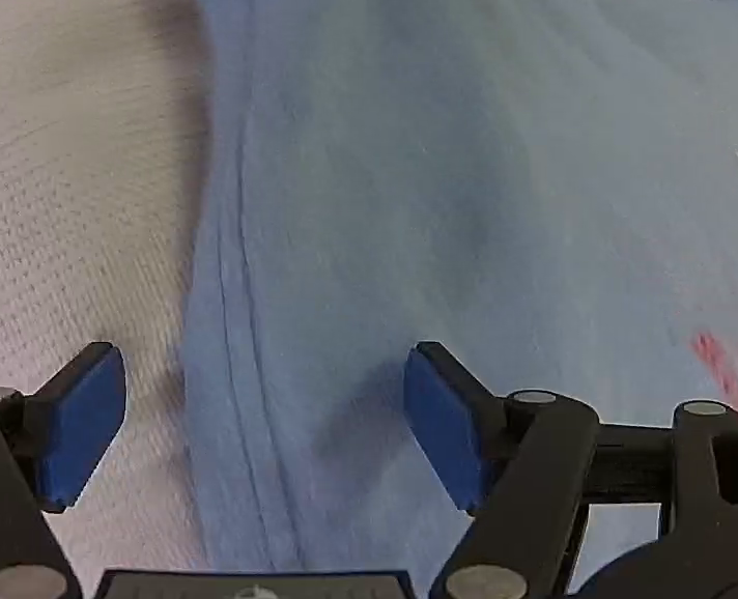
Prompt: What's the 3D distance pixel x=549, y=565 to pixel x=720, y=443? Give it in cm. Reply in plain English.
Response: Looks like 3.8 cm.

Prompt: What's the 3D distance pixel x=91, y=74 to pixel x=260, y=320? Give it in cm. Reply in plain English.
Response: Looks like 8.1 cm.

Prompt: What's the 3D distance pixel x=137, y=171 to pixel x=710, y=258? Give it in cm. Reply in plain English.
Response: Looks like 19.4 cm.

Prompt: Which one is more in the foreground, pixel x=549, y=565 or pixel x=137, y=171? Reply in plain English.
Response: Pretty sure it's pixel x=549, y=565.

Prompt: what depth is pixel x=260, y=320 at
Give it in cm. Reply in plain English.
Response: 16.2 cm, roughly.

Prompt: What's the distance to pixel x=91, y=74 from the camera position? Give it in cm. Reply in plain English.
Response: Somewhere near 18.2 cm.

